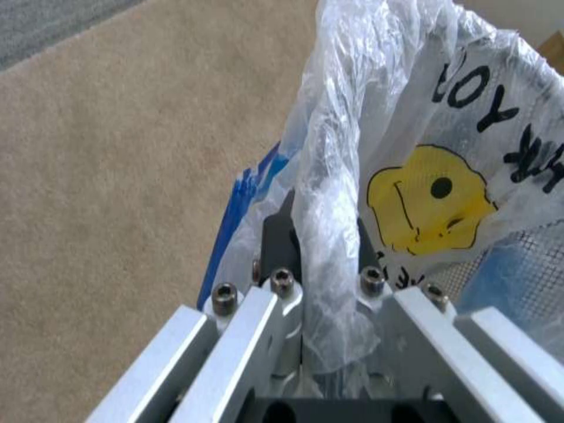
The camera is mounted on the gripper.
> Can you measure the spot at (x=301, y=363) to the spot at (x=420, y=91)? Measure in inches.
Around 5.4 in.
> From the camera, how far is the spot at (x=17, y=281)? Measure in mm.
I'd say 394 mm.
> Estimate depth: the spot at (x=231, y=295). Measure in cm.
Its depth is about 9.3 cm.
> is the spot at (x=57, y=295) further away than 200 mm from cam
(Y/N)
Y
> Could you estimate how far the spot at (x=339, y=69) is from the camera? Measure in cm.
I'd estimate 11.4 cm.
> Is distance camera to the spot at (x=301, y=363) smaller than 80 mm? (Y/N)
N
